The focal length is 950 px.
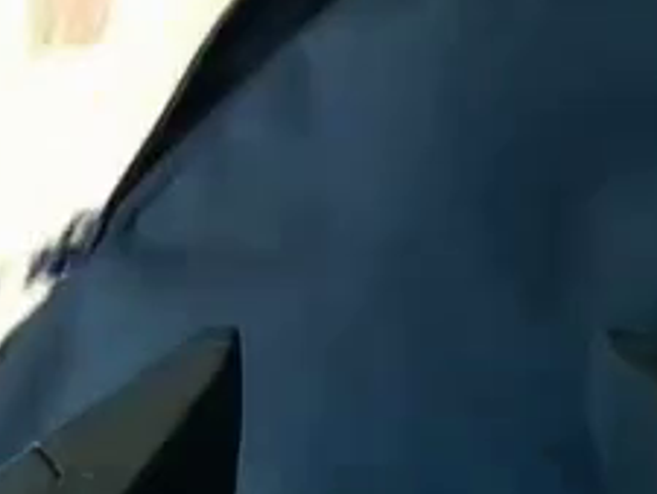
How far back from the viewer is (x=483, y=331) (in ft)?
0.637

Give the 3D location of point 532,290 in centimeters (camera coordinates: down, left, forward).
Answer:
(0.9, -4.2, 19.3)

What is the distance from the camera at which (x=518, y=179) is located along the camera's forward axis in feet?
0.658

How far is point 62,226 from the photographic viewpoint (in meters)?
0.319

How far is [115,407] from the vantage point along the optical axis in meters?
0.081

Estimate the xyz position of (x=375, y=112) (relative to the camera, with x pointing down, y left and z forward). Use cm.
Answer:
(-3.1, -1.1, 21.7)

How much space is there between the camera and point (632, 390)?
9.2cm

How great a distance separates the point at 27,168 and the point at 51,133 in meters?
0.015

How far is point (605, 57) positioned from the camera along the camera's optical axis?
0.658 feet

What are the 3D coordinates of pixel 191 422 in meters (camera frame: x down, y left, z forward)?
(0.014, 0.011, 0.079)

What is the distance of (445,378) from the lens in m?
0.194

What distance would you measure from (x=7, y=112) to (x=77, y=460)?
310mm

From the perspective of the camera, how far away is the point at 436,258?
0.664 ft

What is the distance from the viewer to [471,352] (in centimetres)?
19.3
